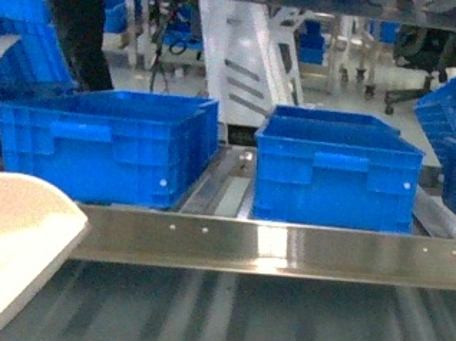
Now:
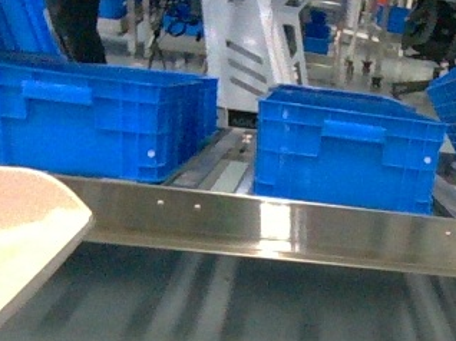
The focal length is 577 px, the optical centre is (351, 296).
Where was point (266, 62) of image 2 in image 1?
[262, 80]
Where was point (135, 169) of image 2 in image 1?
[149, 197]
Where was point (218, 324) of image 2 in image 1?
[225, 338]
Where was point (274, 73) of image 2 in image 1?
[271, 93]
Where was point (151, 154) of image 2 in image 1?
[163, 183]
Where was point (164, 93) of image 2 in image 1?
[173, 130]
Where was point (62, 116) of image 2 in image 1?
[80, 150]
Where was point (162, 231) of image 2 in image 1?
[175, 256]
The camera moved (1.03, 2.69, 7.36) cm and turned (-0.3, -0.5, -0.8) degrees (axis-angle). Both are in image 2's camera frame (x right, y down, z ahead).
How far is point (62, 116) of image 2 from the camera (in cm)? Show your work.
Match in image 1: (80, 150)
Lens distortion: small
Corrected for the turn = (80, 150) rotated by (0.3, 0.5, 0.8) degrees = (88, 144)
Disparity in y = 144 − 116 = 28 px
Pixels from centre = 144 − 296 = -152 px
Depth = (focal length × move down − pixels from centre × move ahead) / disparity = (577 × 2.69 − (-152) × 7.36) / 28 = (1552.13 − (-1118.72)) / 28 = 2670.85 / 28 = 95.4 cm
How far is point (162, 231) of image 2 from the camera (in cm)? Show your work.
Match in image 1: (175, 256)
Lens distortion: small
Corrected for the turn = (175, 256) rotated by (0.3, 0.5, 0.8) degrees = (181, 251)
Disparity in y = 251 − 231 = 20 px
Pixels from centre = 251 − 296 = -45 px
Depth = (focal length × move down − pixels from centre × move ahead) / disparity = (577 × 2.69 − (-45) × 7.36) / 20 = (1552.13 − (-331.2)) / 20 = 1883.33 / 20 = 94.2 cm
